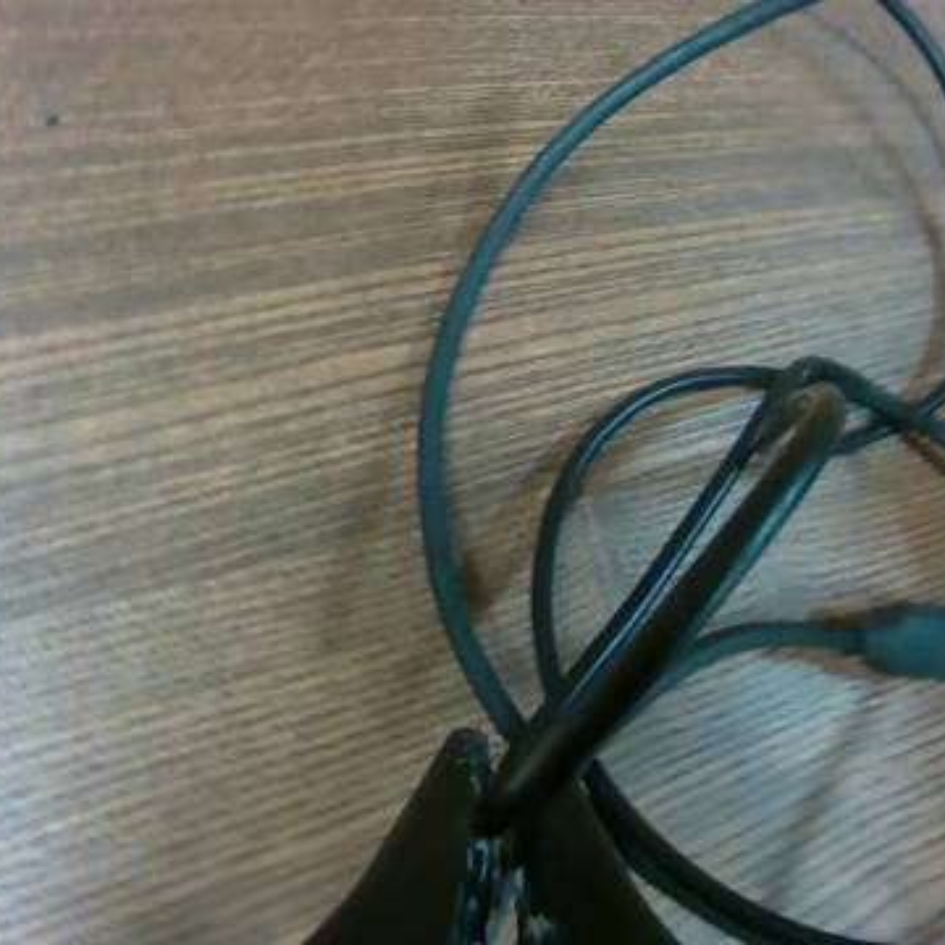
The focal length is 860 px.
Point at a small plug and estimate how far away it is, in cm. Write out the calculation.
Location: (920, 641)
Endpoints: (942, 607), (942, 678)
Size in the image = 678 - 607 = 71 px
Actual size ~ 1.4 cm
Distance from the camera = focal length * actual size / size in the image = 860 * 1.4 / 71 = 17.0 cm
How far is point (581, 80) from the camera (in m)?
0.172
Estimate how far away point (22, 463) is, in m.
0.119
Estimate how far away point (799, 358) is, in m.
0.176
